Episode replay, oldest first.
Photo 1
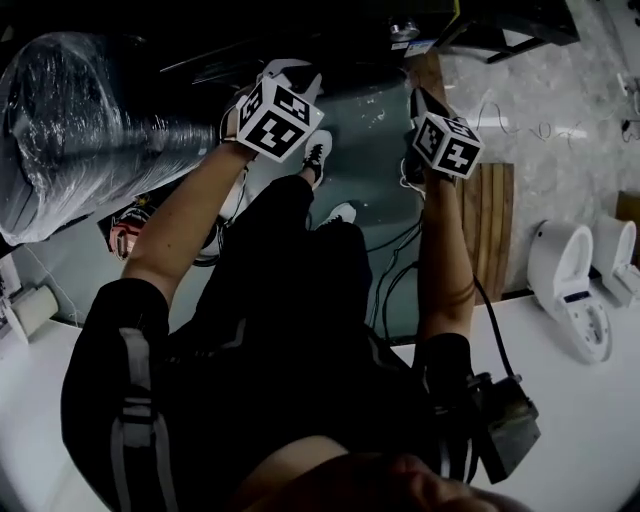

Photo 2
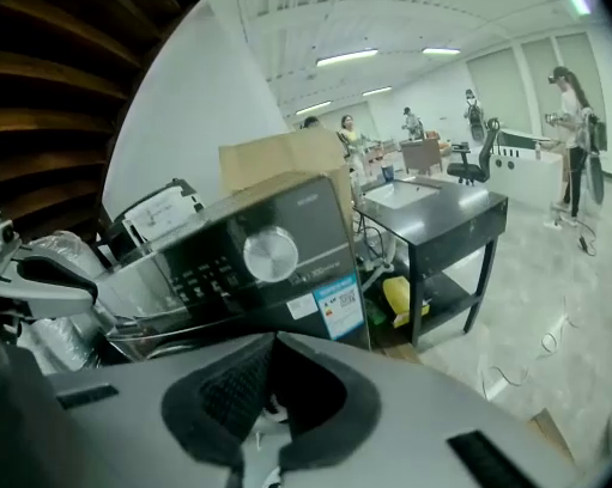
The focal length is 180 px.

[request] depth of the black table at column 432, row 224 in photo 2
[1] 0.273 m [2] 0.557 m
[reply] [2] 0.557 m
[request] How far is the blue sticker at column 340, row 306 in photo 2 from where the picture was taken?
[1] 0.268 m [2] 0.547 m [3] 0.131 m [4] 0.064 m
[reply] [1] 0.268 m
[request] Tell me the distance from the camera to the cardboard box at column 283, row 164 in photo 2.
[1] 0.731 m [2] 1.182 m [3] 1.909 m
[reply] [1] 0.731 m
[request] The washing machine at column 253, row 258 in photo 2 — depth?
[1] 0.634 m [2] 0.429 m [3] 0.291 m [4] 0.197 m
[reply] [4] 0.197 m
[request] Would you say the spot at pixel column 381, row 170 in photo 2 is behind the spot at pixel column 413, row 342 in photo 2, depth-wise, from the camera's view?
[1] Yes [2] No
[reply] [1] Yes
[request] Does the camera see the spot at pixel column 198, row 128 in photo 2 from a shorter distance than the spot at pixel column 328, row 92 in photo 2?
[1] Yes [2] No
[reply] [1] Yes
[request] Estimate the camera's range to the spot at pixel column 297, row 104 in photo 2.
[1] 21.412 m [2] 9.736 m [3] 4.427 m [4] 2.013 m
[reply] [3] 4.427 m
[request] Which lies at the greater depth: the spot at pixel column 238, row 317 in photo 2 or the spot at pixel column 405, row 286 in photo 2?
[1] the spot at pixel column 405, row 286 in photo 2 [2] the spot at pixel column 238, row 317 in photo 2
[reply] [1] the spot at pixel column 405, row 286 in photo 2
